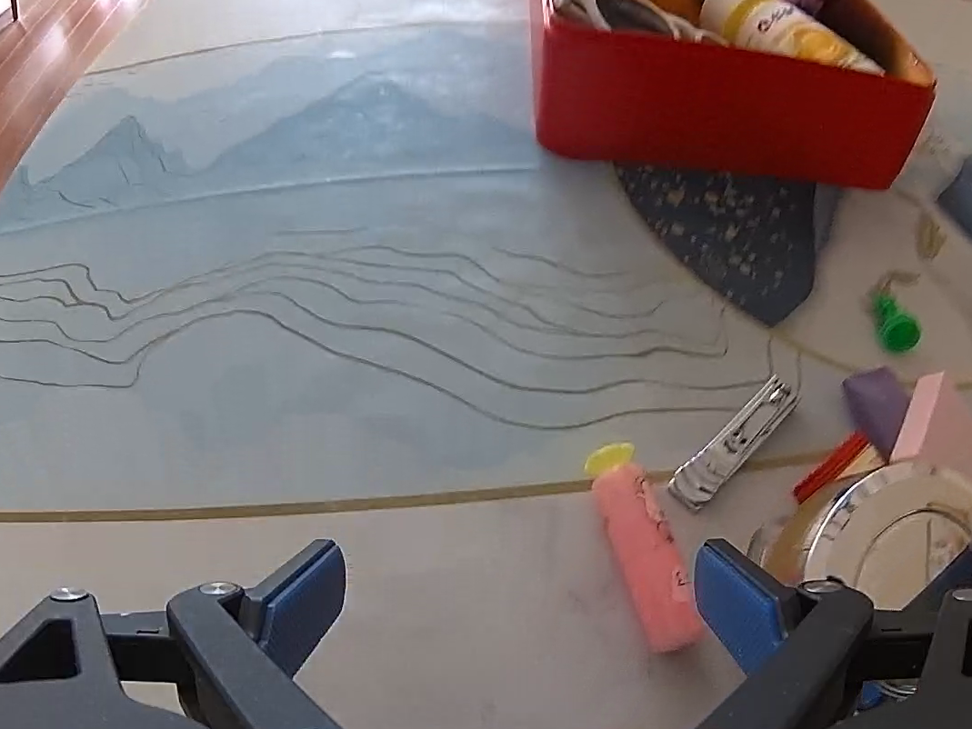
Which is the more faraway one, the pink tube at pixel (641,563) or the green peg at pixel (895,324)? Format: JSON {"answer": "green peg"}
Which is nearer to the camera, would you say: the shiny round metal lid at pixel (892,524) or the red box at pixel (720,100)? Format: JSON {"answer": "shiny round metal lid"}
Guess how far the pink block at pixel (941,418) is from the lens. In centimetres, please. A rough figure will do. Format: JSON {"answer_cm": 19}
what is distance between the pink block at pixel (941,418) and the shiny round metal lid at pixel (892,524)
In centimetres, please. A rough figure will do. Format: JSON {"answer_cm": 7}
